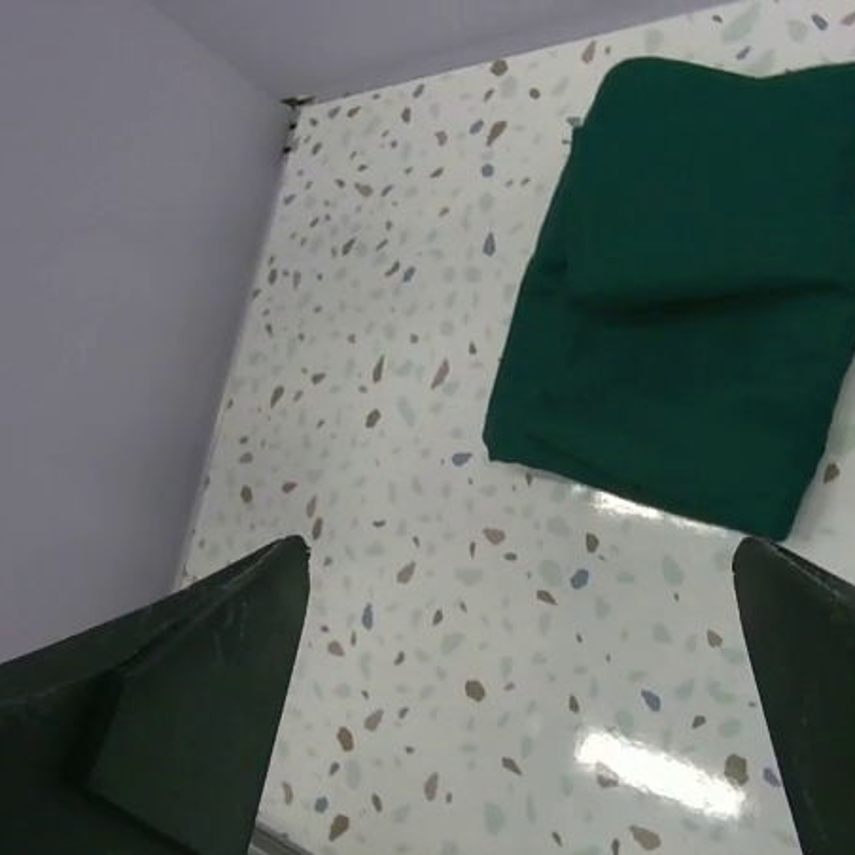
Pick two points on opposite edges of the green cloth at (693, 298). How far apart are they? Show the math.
Physical size: about 27.8 cm
Edge pixels: (636, 499), (756, 79)
Size in the image = sqrt((756 - 636)^2 + (499 - 79)^2) = 437 px
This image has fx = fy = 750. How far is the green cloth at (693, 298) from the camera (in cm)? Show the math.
Distance from the camera = focal length * physical size / size in the image = 750 * 27.8 / 437 = 47.7 cm
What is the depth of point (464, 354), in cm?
61.7
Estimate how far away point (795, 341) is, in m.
0.443
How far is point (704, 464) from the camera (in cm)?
45.1
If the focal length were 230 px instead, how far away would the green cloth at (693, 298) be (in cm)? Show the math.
Distance from the camera = focal length * physical size / size in the image = 230 * 27.8 / 437 = 14.6 cm
